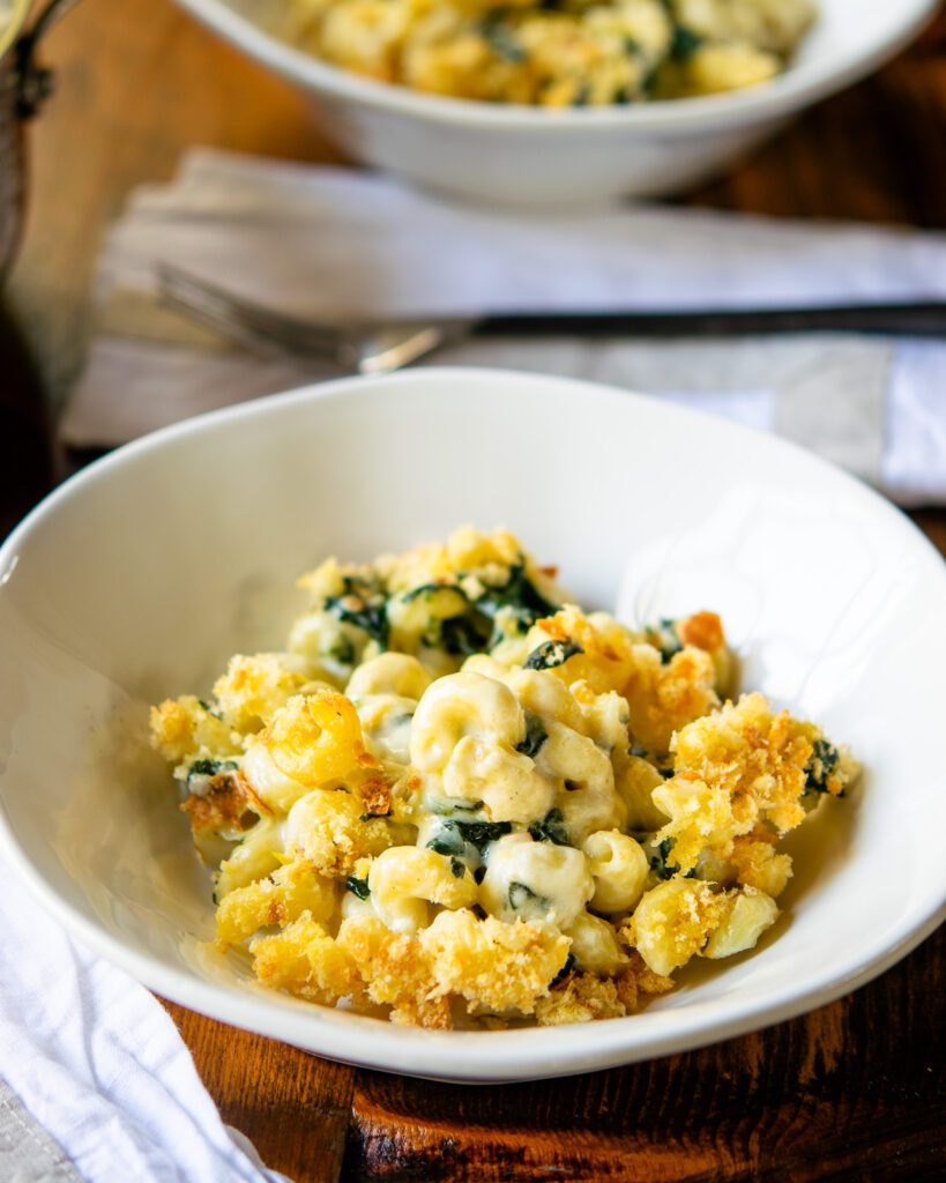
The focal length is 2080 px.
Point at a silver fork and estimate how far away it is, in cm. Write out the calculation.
Pixel: (304, 333)
Endpoints: (159, 299), (464, 335)
Apparent span = sqrt((464 - 159)^2 + (335 - 299)^2) = 307 px
True span: about 9.6 cm
Depth = focal length * true span / apparent span = 2080 * 9.6 / 307 = 65.0 cm
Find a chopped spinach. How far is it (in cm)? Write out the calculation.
Pixel: (516, 597)
Endpoints: (484, 592), (560, 605)
Apparent span = sqrt((560 - 484)^2 + (605 - 592)^2) = 77 px
True span: about 1.8 cm
Depth = focal length * true span / apparent span = 2080 * 1.8 / 77 = 48.6 cm
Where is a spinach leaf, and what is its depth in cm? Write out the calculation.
Pixel: (467, 835)
Endpoints: (427, 843), (511, 827)
Apparent span = sqrt((511 - 427)^2 + (843 - 827)^2) = 86 px
True span: about 1.7 cm
Depth = focal length * true span / apparent span = 2080 * 1.7 / 86 = 41.1 cm
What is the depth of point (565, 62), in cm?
67.1
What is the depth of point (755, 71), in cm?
67.7
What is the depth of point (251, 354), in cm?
65.4
